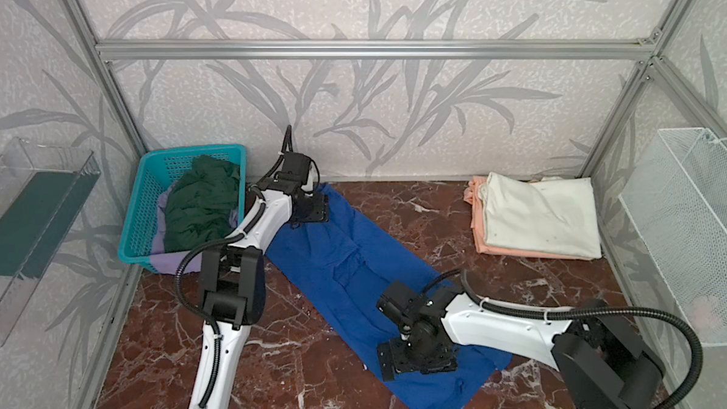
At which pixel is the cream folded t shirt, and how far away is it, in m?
(552, 217), 1.099 m
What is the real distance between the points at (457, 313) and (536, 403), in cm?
38.0
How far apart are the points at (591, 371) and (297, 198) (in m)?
0.584
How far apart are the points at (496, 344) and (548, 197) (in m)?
0.670
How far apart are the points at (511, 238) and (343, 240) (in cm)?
40.0
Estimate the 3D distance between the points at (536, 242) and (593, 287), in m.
0.159
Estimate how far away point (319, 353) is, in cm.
92.4
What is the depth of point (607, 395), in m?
0.465
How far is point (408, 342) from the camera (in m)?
0.784
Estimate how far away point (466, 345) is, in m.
0.640
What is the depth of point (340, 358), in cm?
91.6
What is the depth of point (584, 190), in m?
1.128
